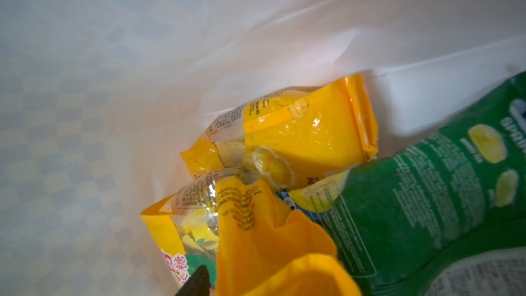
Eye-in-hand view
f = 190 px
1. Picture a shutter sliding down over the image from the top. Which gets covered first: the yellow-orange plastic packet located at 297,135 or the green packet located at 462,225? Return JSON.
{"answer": "the yellow-orange plastic packet"}
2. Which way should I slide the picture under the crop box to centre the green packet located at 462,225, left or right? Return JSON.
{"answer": "left"}
